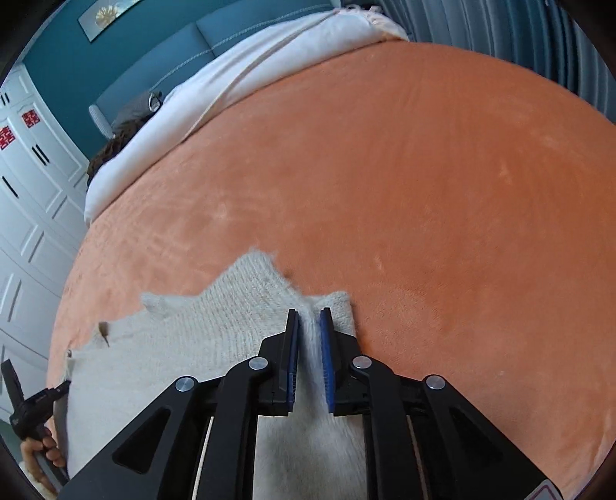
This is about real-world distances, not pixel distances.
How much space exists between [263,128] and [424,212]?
36.6 cm

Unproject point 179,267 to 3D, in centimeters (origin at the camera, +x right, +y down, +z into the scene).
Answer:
(-15.3, 1.0, 25.2)

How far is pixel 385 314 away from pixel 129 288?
34.5cm

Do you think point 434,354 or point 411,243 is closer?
point 434,354

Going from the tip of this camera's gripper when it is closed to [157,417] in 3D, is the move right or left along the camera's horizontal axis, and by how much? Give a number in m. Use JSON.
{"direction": "left", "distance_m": 0.046}

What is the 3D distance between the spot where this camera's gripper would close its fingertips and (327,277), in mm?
52

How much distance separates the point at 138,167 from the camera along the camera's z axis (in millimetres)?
678

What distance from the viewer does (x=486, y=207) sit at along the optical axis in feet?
0.51

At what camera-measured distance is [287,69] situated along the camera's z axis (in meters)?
0.70

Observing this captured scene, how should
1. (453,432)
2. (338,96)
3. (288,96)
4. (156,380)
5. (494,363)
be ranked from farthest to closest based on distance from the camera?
(288,96) > (338,96) > (156,380) > (494,363) > (453,432)

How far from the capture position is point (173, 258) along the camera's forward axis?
0.27 m

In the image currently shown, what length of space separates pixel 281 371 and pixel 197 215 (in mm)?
286

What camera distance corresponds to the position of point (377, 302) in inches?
5.91

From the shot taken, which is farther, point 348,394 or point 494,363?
point 494,363

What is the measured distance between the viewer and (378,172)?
0.722 feet

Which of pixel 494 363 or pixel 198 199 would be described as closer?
pixel 494 363

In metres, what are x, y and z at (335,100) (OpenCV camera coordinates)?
(0.050, -0.303, 0.383)

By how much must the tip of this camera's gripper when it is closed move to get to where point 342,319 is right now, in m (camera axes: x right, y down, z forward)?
(0.018, 0.000, 0.010)

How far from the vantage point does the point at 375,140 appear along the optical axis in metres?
0.26

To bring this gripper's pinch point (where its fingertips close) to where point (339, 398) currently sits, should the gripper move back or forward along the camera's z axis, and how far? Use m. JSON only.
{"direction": "back", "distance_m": 0.063}

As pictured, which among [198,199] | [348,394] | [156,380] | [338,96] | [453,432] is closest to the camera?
[453,432]

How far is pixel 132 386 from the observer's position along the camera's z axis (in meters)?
0.17

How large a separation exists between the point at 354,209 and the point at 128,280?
1.132 feet

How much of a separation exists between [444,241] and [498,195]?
0.263ft

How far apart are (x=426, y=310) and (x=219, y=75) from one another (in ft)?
3.17

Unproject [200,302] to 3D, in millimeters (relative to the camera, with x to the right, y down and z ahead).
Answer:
(-91, 37, 183)

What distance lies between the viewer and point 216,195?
0.31 meters
